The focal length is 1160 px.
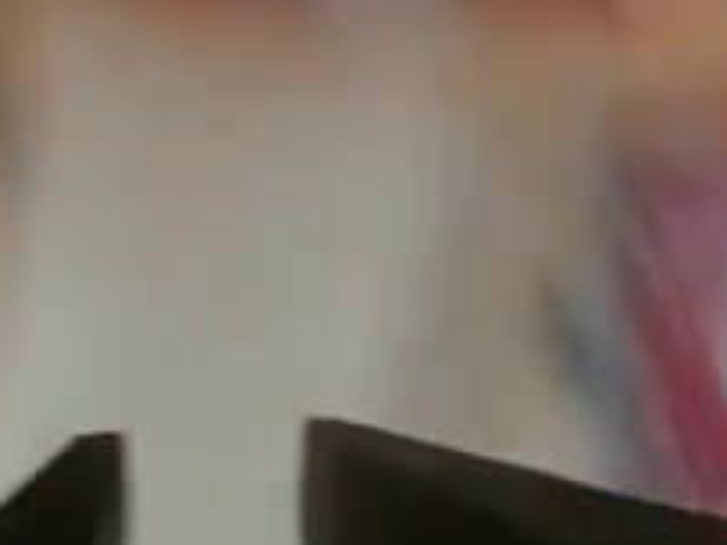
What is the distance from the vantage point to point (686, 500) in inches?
12.35

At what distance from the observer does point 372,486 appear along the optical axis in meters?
0.087

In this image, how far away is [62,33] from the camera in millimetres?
216

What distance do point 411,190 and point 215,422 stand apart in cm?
6.7

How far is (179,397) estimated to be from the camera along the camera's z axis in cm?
25.2

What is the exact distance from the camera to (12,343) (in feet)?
0.764

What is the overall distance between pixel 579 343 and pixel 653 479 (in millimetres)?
44

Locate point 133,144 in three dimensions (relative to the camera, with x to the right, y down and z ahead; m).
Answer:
(-0.047, -0.026, 0.233)

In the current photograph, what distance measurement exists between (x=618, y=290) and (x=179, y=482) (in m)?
0.113

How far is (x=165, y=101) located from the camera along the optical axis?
234 millimetres

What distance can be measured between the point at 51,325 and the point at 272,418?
0.056 m

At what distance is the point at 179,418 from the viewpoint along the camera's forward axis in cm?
25.3

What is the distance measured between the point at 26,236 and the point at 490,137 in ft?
0.346

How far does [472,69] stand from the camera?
0.861 feet

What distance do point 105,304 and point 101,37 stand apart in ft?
0.185

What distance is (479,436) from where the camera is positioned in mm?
287

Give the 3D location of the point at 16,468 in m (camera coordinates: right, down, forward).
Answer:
(-0.074, 0.042, 0.239)

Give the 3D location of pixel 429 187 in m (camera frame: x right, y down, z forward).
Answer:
(0.013, -0.019, 0.265)
